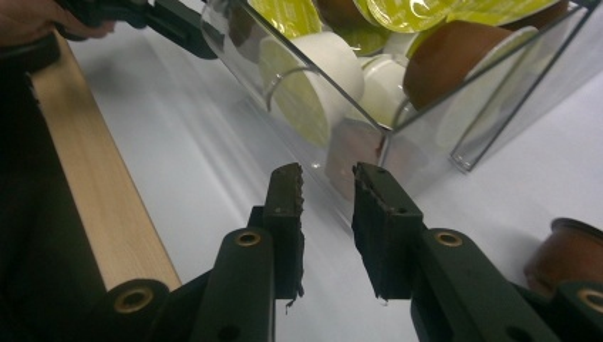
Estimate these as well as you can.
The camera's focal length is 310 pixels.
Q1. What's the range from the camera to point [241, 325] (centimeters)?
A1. 5 cm.

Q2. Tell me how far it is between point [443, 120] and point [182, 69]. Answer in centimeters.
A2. 23 cm.

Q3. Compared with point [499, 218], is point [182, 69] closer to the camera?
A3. No.

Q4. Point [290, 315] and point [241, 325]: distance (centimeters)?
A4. 12 cm.

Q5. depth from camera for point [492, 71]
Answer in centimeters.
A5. 10 cm.

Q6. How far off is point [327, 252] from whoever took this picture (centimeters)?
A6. 18 cm.

